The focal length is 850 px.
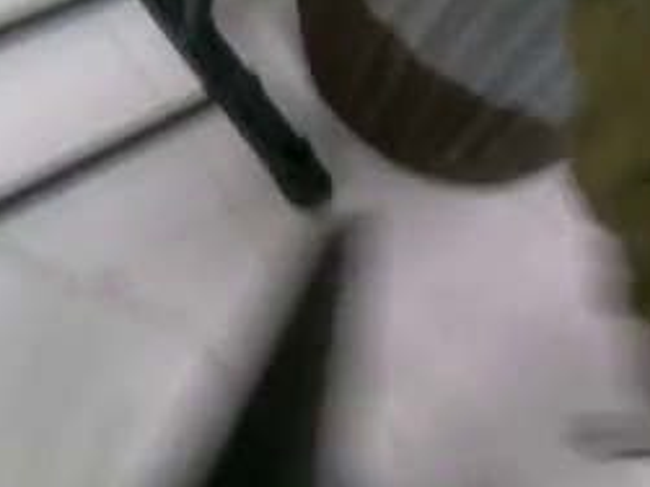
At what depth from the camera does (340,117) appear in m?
0.83

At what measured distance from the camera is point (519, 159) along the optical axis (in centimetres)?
77.0

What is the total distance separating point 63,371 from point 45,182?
0.546 feet

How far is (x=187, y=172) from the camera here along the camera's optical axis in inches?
31.01

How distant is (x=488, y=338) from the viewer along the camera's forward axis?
79.6 cm

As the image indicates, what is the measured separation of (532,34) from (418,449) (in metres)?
0.38

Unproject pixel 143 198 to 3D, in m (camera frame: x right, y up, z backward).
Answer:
(-0.156, 0.040, -0.771)

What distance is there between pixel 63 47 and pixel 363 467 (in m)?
0.47

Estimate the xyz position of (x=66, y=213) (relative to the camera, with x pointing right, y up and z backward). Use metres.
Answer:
(-0.217, 0.025, -0.752)

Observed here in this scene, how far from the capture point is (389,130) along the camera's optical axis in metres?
0.78

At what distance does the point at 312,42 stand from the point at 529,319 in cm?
34.2

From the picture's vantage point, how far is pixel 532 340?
806mm

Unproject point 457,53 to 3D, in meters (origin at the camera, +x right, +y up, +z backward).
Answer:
(0.105, 0.148, -0.644)

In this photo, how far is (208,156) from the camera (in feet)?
2.61

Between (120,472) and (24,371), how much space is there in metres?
0.11

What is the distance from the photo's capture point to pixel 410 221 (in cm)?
81.7

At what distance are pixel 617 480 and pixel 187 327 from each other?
0.43 meters

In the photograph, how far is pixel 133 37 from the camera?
824 millimetres
